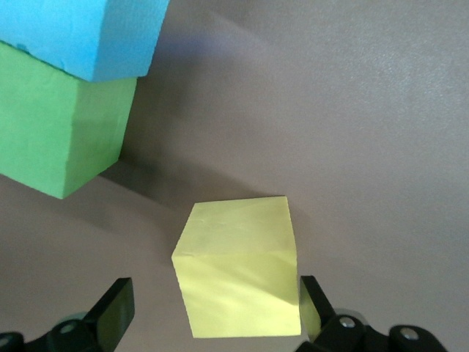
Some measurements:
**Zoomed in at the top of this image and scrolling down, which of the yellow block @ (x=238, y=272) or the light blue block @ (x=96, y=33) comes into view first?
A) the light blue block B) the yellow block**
A) the light blue block

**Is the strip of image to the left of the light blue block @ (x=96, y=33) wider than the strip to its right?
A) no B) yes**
A) no

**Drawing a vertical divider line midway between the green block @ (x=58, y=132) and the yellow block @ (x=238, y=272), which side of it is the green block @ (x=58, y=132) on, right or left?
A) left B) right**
A) left

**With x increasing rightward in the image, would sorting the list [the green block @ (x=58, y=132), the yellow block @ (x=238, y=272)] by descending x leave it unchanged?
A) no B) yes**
A) no

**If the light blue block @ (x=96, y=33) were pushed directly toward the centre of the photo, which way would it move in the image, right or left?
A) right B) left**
A) right

